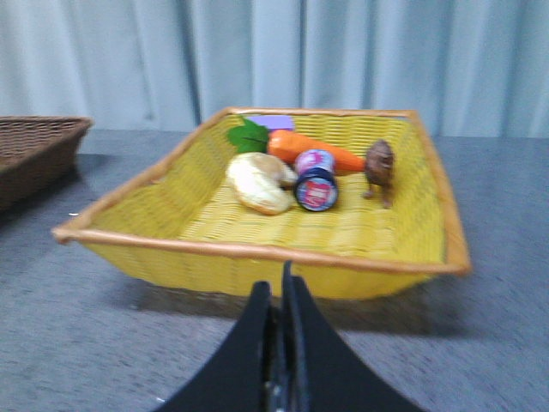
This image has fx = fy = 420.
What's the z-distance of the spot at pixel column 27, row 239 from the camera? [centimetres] 45.2 cm.
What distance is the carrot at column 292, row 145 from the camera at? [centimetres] 52.2 cm.
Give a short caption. Yellow basket of assorted toy-like items
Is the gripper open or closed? It looks closed
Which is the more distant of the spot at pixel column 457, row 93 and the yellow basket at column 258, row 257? The spot at pixel column 457, row 93.
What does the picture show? A yellow basket with a brown rim holds a carrot and several other small objects on a dark speckled surface, with part of a brown container at the left and a dark gripper in front.
